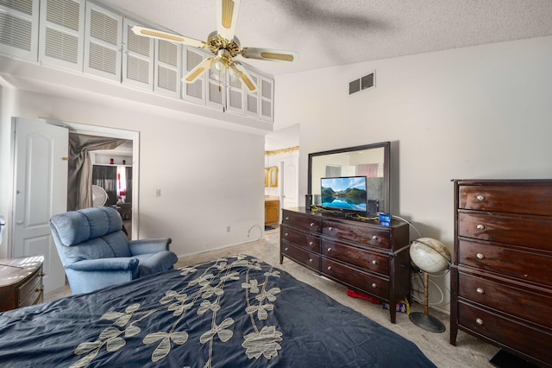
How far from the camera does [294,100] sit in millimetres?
3809

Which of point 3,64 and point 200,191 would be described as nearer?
point 3,64

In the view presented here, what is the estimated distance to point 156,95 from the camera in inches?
115

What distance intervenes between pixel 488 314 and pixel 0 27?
5036mm

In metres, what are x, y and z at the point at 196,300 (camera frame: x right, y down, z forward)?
(-0.46, 0.67, 1.15)

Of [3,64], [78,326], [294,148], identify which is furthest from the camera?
[294,148]

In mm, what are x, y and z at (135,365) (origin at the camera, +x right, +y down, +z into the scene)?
(-511, 662, 730)

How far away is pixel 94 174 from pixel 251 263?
547cm

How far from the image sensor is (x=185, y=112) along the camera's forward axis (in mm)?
3193

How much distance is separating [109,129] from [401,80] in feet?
13.2

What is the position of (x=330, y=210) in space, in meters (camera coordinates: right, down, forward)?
(0.80, 0.38, 2.92)

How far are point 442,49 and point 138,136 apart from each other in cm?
414

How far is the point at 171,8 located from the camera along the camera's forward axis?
2.42 metres

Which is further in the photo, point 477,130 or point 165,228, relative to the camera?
point 165,228

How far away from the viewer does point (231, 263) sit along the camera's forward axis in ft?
5.45

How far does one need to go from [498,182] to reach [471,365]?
4.45 feet

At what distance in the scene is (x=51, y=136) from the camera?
2463mm

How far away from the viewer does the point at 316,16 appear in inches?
79.5

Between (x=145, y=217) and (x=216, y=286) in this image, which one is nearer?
(x=216, y=286)

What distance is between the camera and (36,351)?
2.55 ft

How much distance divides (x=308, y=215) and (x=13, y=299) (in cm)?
256

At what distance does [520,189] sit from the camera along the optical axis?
1368 millimetres

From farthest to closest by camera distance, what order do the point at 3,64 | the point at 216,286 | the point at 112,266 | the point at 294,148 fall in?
the point at 294,148, the point at 3,64, the point at 112,266, the point at 216,286
